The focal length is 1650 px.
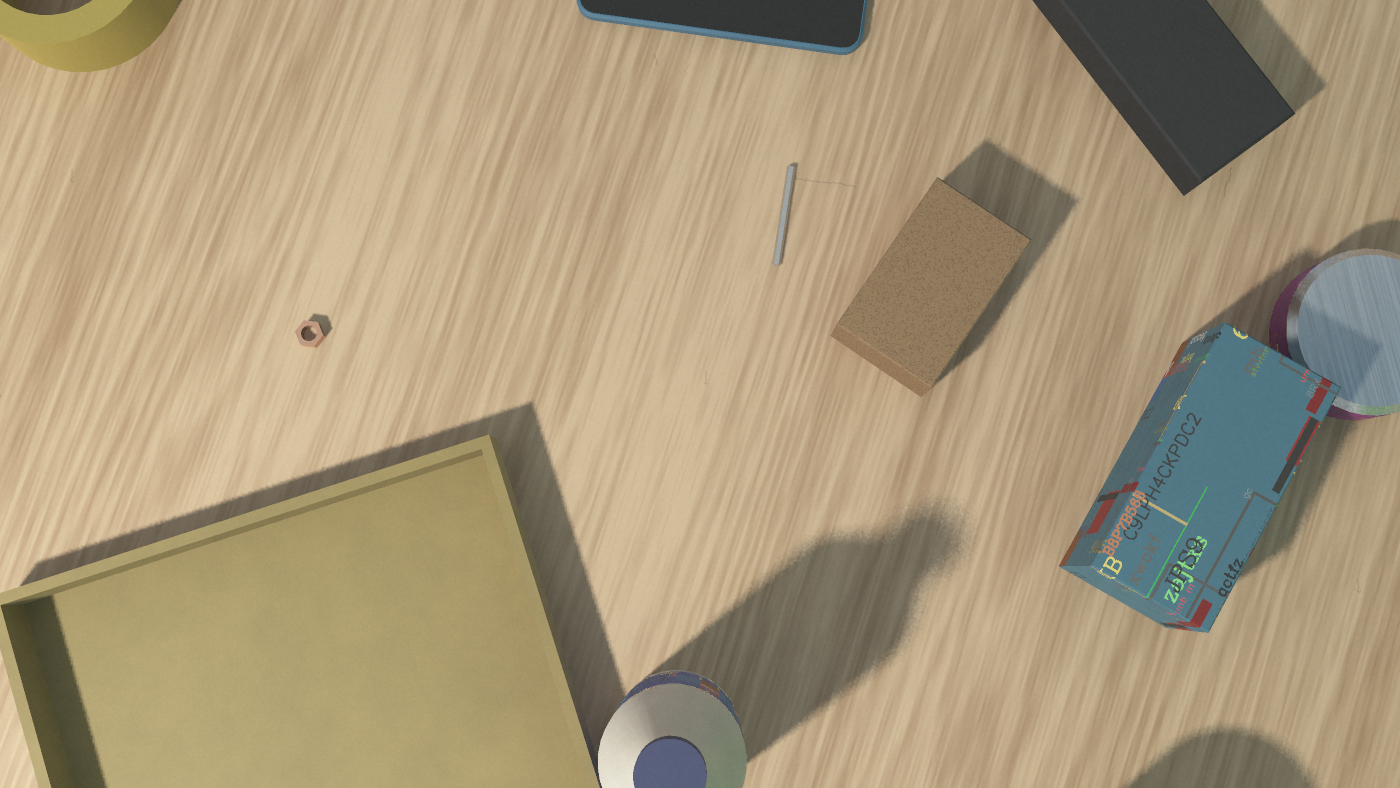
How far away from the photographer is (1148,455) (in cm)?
79.1

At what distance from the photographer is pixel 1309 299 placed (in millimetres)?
831

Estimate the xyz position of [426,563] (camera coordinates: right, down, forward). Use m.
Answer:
(-0.140, 0.087, 0.849)

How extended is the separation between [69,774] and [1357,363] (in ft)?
2.231

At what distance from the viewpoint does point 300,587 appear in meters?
0.848

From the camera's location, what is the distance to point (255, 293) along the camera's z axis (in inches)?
34.15

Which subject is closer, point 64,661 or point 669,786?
point 669,786

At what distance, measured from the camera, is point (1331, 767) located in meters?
0.840

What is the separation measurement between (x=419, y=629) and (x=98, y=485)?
0.603ft

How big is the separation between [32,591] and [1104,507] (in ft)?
1.751

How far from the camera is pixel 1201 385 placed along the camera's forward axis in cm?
78.7

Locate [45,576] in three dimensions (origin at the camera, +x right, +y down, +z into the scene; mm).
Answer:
(-337, 94, 852)

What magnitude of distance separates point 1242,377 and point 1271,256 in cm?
11.1

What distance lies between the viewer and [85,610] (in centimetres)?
84.7

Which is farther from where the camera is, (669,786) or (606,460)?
(606,460)

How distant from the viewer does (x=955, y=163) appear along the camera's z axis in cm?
87.4

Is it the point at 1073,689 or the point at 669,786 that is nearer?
the point at 669,786
